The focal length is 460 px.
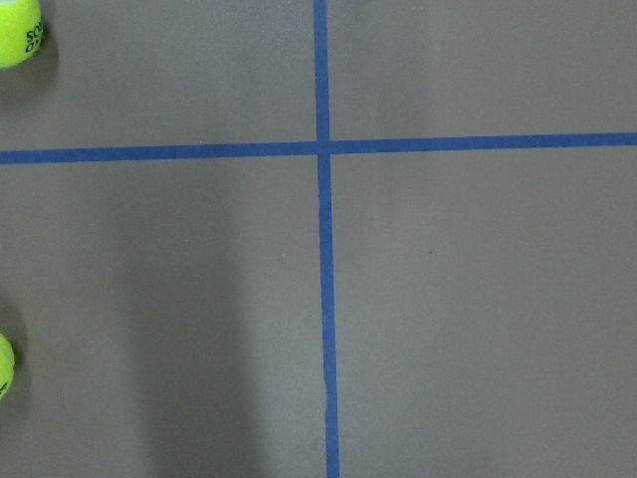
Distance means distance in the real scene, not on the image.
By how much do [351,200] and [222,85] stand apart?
0.13m

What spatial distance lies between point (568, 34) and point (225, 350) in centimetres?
36.5

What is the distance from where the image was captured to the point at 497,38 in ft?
1.17

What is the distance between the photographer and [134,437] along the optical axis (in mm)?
361

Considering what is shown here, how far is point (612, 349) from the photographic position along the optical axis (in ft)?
1.22

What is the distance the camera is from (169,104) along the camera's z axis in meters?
0.35

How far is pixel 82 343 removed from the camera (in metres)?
0.36

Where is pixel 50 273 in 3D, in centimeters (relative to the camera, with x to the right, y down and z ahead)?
(-20.7, 2.8, 35.3)

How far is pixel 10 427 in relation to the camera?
1.172 ft

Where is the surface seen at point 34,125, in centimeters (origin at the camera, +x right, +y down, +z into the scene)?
(-21.6, -8.5, 34.8)

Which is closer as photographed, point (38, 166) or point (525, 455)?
point (38, 166)

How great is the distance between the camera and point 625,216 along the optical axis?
1.201 feet

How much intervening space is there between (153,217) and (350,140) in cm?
16.3

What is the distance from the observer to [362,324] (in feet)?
1.19

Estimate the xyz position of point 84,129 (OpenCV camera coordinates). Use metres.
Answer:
(-0.179, -0.082, 0.349)

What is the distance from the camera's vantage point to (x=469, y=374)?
368 mm

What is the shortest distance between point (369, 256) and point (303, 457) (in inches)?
6.67

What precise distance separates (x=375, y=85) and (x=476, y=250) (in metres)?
0.15

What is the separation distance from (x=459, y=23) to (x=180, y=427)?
0.38 meters
